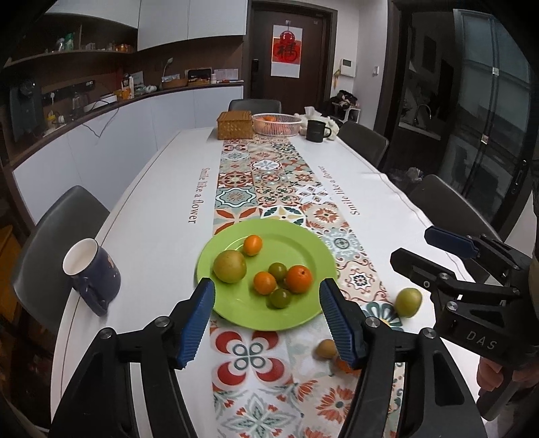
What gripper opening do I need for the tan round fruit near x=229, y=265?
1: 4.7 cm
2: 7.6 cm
1
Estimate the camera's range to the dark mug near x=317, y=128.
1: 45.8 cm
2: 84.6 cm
2
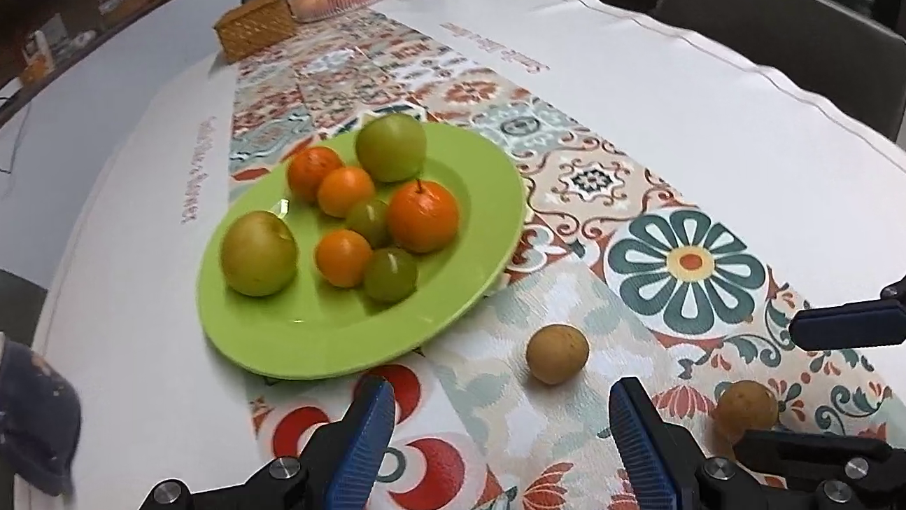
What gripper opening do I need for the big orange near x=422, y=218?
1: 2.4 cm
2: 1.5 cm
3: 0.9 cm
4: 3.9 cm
4
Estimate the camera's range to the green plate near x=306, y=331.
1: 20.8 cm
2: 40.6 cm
1
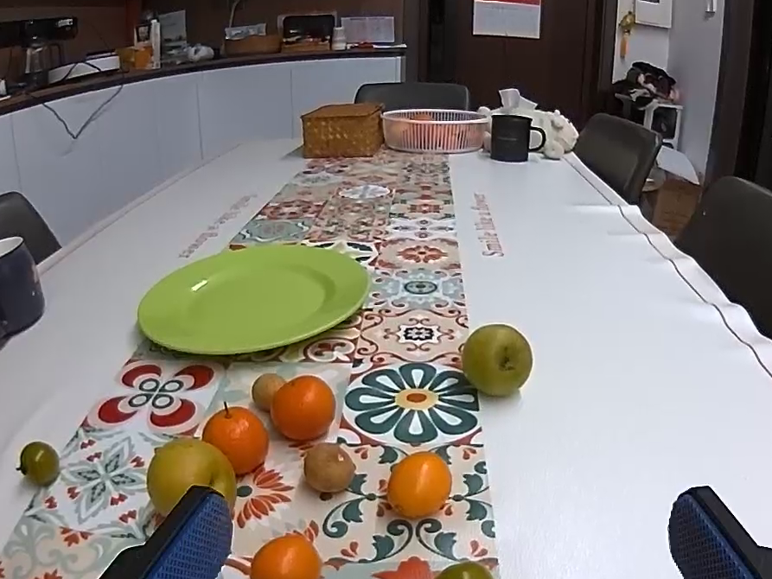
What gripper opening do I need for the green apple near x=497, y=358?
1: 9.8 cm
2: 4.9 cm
2
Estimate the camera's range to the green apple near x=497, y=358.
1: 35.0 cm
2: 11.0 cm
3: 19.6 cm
1
